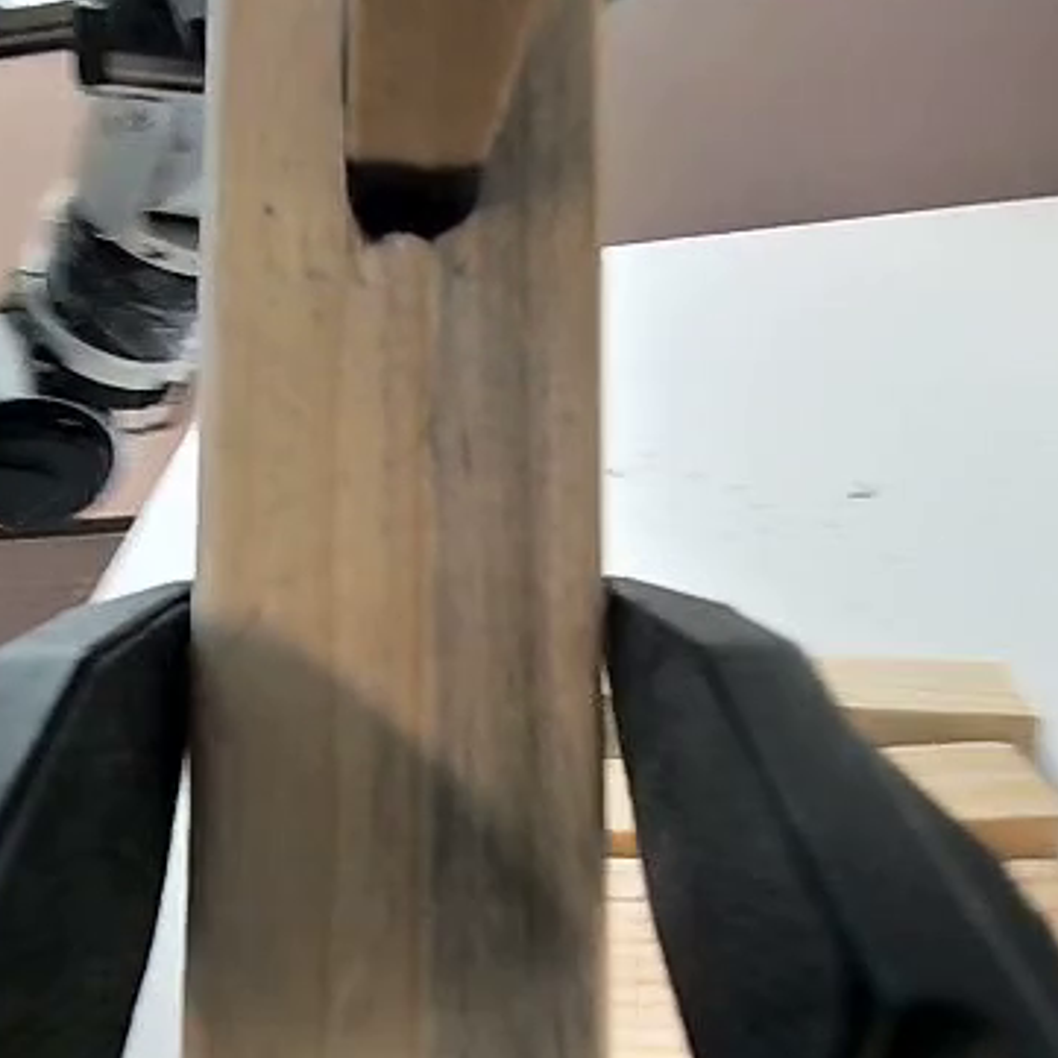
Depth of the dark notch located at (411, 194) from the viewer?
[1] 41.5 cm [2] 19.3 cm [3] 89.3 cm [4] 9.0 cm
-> [4] 9.0 cm
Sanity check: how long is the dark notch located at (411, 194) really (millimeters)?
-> 13 mm.
